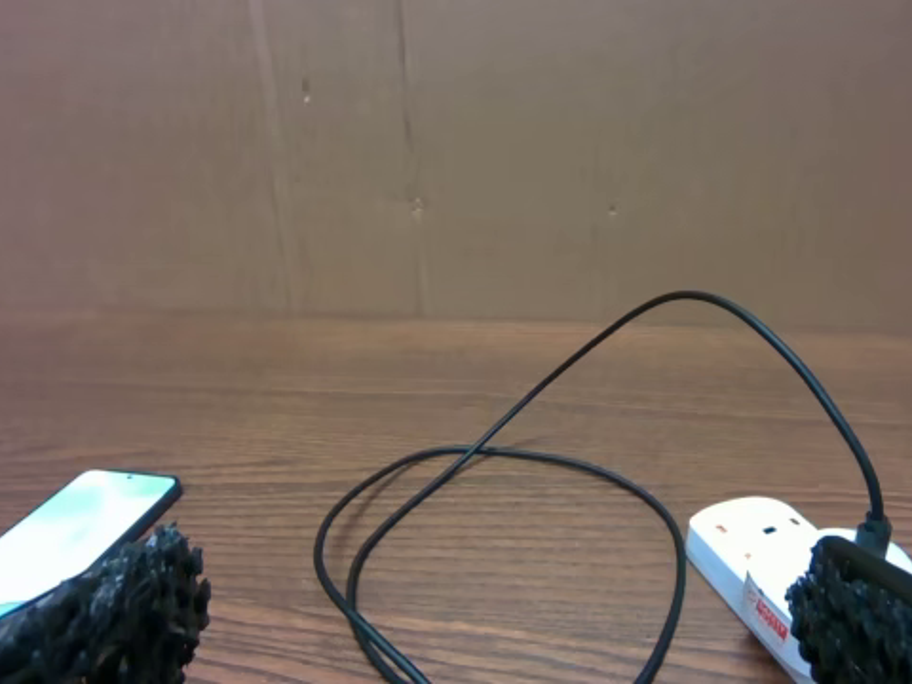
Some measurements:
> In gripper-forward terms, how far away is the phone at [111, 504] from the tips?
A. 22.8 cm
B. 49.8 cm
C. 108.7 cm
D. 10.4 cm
A
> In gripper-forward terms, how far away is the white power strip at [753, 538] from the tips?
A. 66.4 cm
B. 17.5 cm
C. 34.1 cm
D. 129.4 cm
B
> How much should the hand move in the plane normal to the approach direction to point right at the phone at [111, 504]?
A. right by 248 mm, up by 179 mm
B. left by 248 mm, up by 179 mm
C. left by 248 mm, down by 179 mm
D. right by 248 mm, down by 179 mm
C
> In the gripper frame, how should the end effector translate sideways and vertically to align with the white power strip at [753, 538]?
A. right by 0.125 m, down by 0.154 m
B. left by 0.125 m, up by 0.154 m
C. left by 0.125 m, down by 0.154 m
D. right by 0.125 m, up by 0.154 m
A
